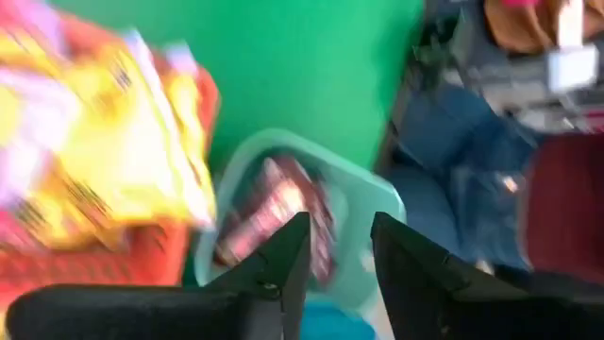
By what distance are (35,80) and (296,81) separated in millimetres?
165

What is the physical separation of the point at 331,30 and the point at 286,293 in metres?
0.25

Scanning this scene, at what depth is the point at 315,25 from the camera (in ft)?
0.82

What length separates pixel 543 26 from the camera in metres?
0.85

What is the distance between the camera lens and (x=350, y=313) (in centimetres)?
23.3

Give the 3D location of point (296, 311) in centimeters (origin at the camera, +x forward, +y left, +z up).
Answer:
(7.7, 0.2, -3.5)

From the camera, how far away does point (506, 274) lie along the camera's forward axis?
24.41 inches

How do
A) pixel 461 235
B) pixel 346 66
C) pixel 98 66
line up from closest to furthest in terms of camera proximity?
pixel 98 66
pixel 346 66
pixel 461 235

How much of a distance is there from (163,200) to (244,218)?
0.216 ft

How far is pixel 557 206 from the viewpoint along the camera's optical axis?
46.1 cm

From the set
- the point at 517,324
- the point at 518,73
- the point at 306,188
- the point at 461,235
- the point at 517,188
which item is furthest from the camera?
the point at 518,73

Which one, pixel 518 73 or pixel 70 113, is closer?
pixel 70 113

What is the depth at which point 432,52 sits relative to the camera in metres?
0.29

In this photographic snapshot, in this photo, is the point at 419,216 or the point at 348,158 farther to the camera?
the point at 419,216

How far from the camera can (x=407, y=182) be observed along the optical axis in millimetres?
554

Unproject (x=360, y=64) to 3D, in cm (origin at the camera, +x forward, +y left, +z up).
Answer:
(28.4, -5.2, 10.1)

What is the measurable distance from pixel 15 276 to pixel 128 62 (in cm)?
10.1

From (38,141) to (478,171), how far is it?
2.035 feet

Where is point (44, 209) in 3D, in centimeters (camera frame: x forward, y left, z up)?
(14.0, 12.0, -1.7)

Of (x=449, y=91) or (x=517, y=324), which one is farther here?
(x=449, y=91)

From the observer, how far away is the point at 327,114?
269mm

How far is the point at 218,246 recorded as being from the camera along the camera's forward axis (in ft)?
0.59

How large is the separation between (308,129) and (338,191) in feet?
0.19
